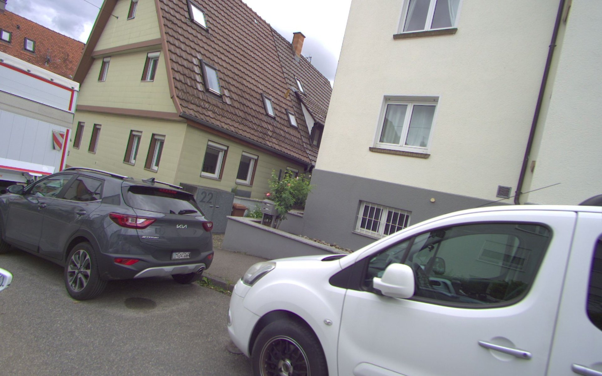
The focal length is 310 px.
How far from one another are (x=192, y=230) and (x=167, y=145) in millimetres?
6333

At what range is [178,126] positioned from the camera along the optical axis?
9385mm

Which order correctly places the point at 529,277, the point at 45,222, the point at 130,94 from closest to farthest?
the point at 529,277
the point at 45,222
the point at 130,94

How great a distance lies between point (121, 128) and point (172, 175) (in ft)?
13.7

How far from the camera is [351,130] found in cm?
840

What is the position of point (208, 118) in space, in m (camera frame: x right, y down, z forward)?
(-2.95, -2.35, 9.72)

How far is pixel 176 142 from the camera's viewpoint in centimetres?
935

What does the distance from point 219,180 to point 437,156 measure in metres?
6.83

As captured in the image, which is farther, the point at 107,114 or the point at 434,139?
the point at 107,114

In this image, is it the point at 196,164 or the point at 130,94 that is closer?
the point at 196,164

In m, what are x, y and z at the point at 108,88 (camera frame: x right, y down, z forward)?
(-7.85, -4.21, 12.49)

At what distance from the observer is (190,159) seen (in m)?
9.41

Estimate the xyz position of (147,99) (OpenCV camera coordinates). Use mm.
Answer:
(-5244, -3148, 10482)

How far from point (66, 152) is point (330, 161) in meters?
6.73

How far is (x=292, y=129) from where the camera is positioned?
1429cm

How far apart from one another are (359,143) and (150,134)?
6.95 m

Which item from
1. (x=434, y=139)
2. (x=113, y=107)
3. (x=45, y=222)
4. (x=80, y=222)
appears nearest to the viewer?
(x=80, y=222)

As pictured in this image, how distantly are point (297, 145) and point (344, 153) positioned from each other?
223 inches

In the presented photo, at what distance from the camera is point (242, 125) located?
11.1m

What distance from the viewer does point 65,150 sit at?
25.2 feet

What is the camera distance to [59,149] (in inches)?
298

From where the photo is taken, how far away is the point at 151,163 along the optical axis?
1030cm

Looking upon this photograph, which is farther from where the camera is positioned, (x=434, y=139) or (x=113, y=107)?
(x=113, y=107)
